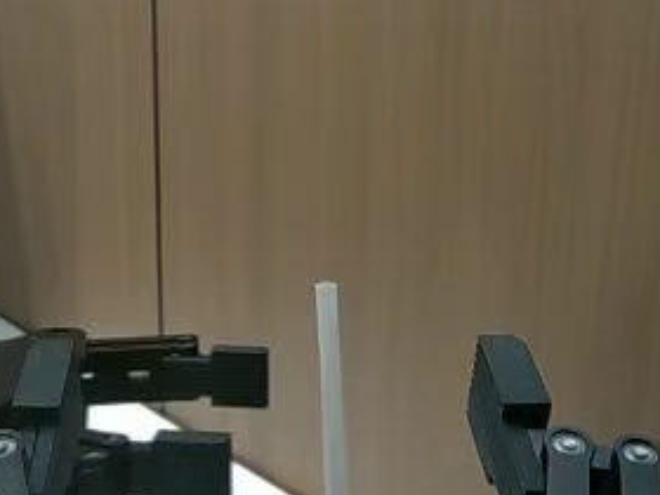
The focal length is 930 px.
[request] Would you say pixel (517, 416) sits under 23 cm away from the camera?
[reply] Yes.
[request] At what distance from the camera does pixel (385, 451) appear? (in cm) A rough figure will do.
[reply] 55
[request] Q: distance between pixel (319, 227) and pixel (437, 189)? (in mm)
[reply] 98
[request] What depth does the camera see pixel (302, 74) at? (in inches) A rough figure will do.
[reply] 22
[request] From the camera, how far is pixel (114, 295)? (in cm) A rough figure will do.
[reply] 82
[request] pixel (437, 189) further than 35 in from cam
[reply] No.
